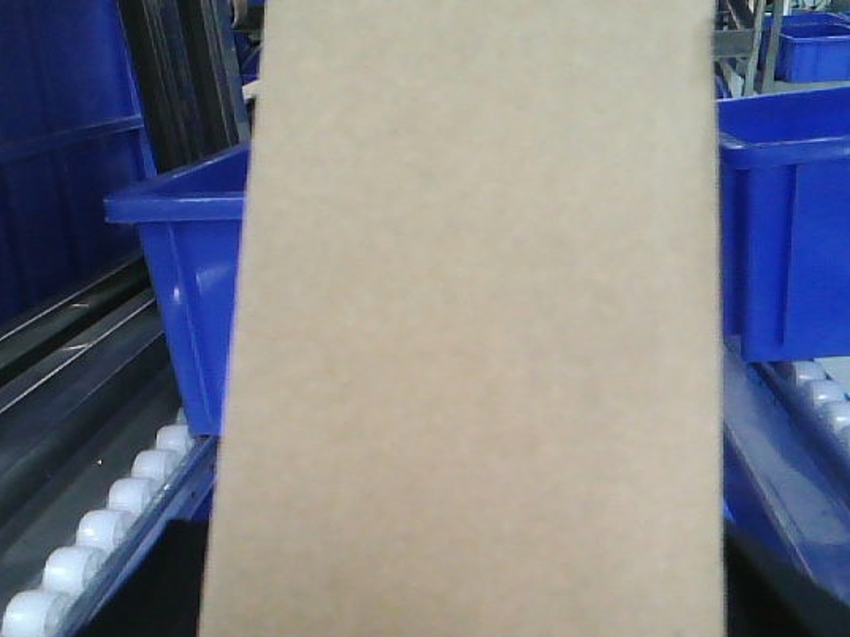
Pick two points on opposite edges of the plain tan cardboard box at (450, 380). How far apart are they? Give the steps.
Real span ≈ 5.1 cm
Endpoints: (230, 380), (720, 380)
Apparent span = 720 - 230 = 490 px
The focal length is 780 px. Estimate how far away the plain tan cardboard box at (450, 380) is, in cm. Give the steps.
Depth = focal length * real span / apparent span = 780 * 5.1 / 490 = 8.1 cm
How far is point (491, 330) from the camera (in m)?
0.080
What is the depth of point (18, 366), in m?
0.678
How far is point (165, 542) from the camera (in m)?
0.100
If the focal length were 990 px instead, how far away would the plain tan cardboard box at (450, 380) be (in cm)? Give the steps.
Depth = focal length * real span / apparent span = 990 * 5.1 / 490 = 10.3 cm
